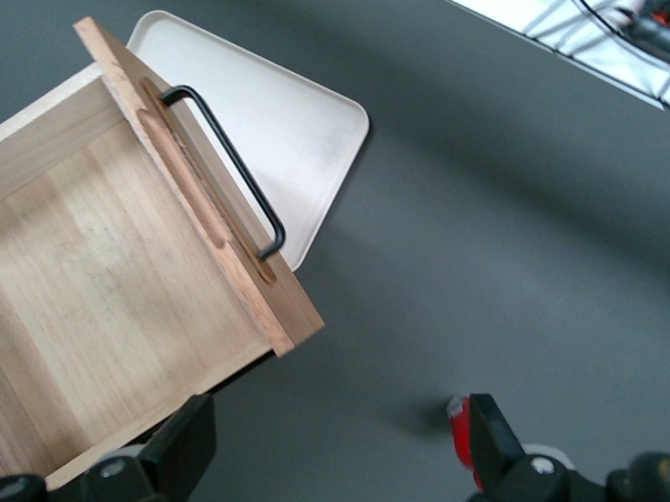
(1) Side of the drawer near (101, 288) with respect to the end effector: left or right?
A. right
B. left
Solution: B
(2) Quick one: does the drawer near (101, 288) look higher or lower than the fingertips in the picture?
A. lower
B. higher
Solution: B
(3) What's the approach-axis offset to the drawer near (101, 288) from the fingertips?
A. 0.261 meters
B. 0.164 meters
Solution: A
